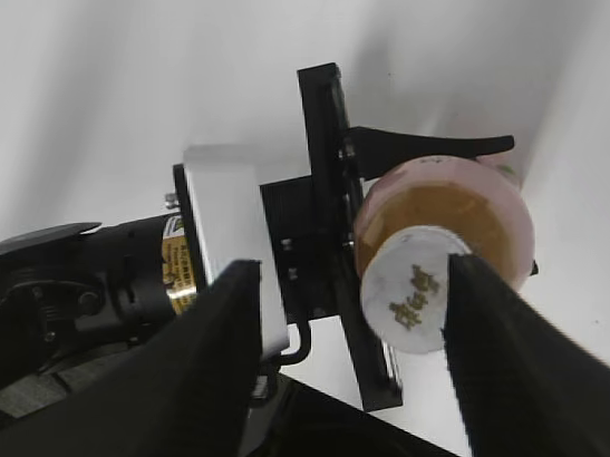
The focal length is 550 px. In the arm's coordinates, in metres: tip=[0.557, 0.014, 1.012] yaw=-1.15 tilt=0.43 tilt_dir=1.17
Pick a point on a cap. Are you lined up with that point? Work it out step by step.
Cap: at (407, 291)
Where the gripper would land: (365, 285)
Gap right in the image ≈ 0.010 m
Gap up in the image ≈ -0.001 m
Image right, in the arm's axes = (cos(yaw), sin(yaw)) = (cos(-1.15), sin(-1.15)) = (0.408, -0.913)
Image up, in the arm's axes = (-sin(yaw), cos(yaw)) = (0.913, 0.408)
Move = gap right * image right + gap up * image up = 0.010 * (0.408, -0.913) + (-0.001) * (0.913, 0.408) = (0.003, -0.010) m
Goal = tip + move = (0.557, 0.014) + (0.003, -0.010) = (0.560, 0.004) m
Length of the move = sqrt(0.003^2 + (-0.010)^2) = 0.010 m
Lined up (within 0.02 m)? 0.010 < 0.02, so yes
